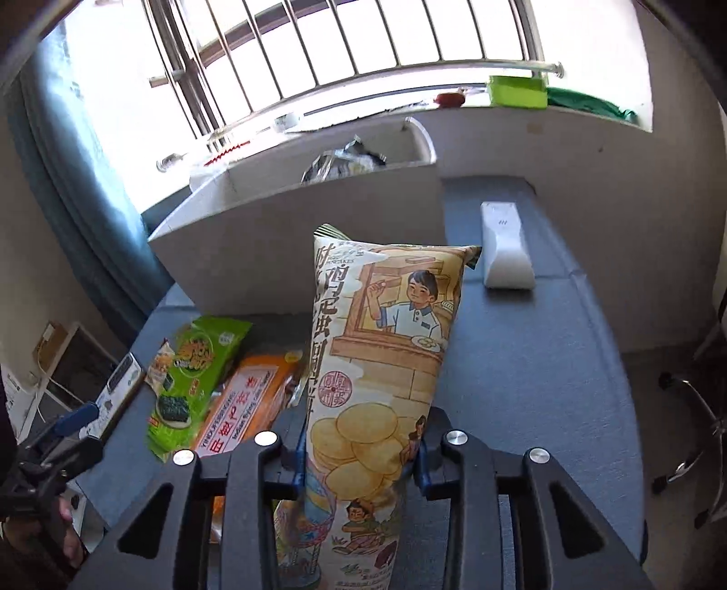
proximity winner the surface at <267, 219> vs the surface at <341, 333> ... The surface at <341, 333>
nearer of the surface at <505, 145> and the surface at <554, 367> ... The surface at <554, 367>
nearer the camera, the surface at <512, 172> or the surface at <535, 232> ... The surface at <535, 232>
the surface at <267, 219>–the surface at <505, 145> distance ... 0.382 meters
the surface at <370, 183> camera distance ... 0.155 meters
